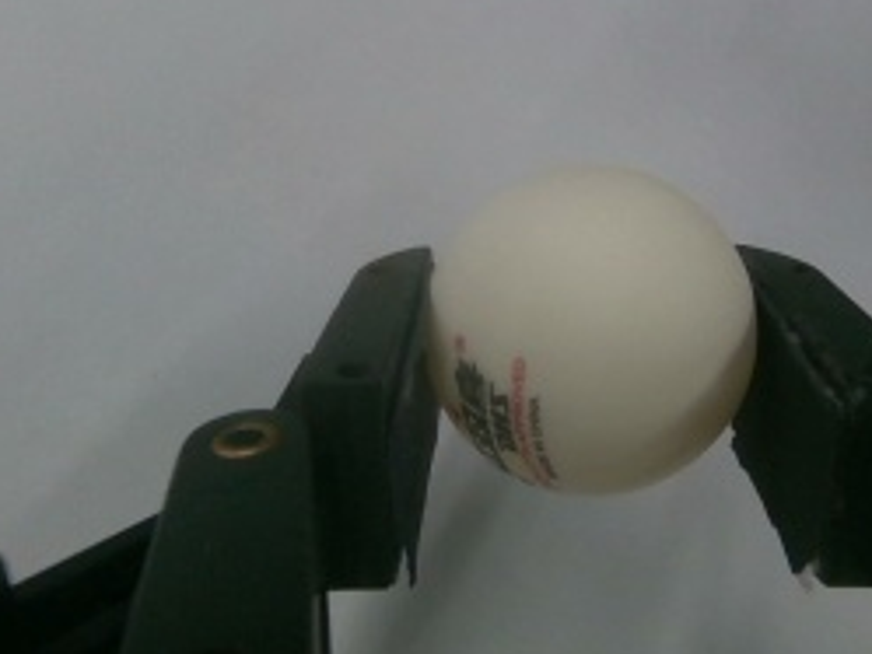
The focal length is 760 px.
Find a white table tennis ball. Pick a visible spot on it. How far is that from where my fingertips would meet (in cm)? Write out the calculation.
Where the fingertips would meet: pixel (573, 312), depth: about 11.4 cm
White table tennis ball: pixel (593, 302), depth: about 6.6 cm
Forward = object depth - fingertip depth = 6.6 - 11.4 = -4.8 cm
Right of the fingertips: about -0.2 cm
Down from the fingertips: about -0.4 cm
Total distance = sqrt(forward^2 + right^2 + down^2) = sqrt((-4.8)^2 + (-0.2)^2 + (-0.4)^2) = 4.8 cm
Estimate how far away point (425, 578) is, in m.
0.126
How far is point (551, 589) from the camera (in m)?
0.128
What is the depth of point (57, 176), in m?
0.158
